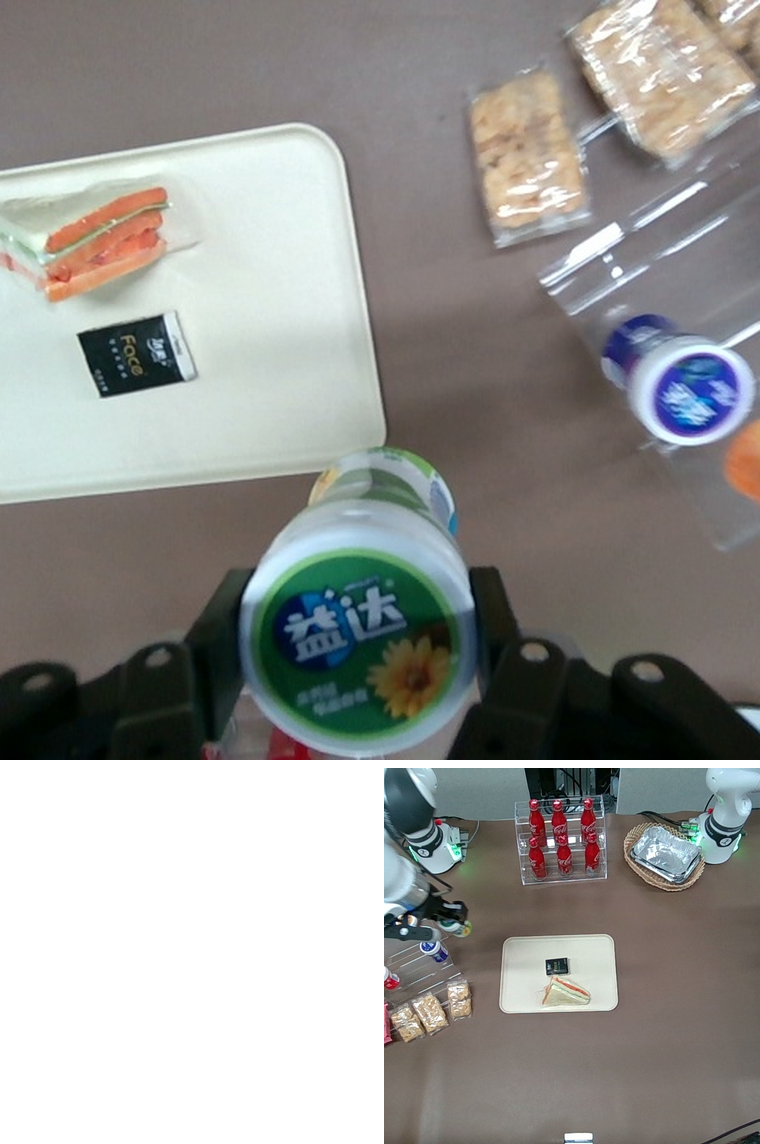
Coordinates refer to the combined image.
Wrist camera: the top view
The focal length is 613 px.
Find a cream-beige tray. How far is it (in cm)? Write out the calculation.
Location: (257, 317)
Edges: (105, 154), (159, 486)
Span in the image = sqrt((159 - 105)**2 + (486 - 154)**2) = 336 px
Actual span ~ 27.2 cm
Distance from the camera = focal length * actual span / span in the image = 613 * 27.2 / 336 = 49.6 cm
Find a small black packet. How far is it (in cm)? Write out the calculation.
Location: (138, 355)
Edges: (89, 366), (183, 345)
Span in the image = sqrt((183 - 89)**2 + (366 - 345)**2) = 96 px
Actual span ~ 7.4 cm
Distance from the camera = focal length * actual span / span in the image = 613 * 7.4 / 96 = 47.3 cm
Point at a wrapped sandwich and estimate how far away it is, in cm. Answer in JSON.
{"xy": [81, 238], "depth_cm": 39.1}
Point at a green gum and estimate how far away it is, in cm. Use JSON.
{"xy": [357, 635], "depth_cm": 12.9}
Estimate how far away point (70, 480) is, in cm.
53.3
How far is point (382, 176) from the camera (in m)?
0.445
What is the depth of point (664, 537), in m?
0.518
